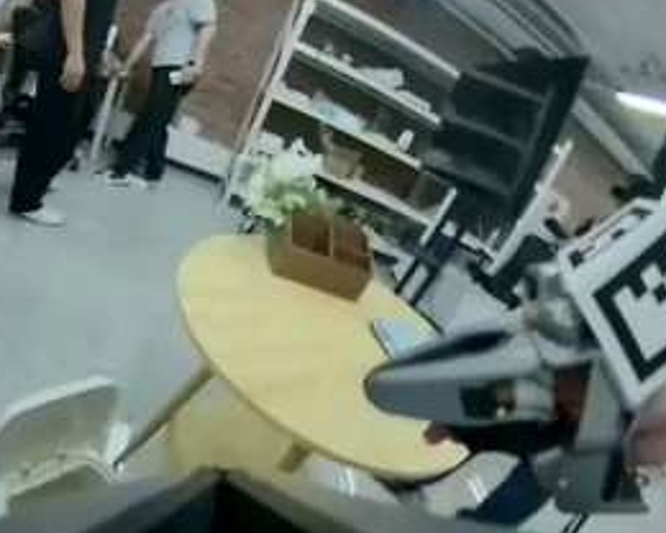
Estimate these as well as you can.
Tell me whether the surface at (226,260) is closer to the camera than the surface at (19,462). Return JSON.
=> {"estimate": false}
Where in the image can you see any bin? Return JSON.
=> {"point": [52, 434]}
distance camera the surface at (429,101)
(in inches) Return JSON.
=> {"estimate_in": 154.8}
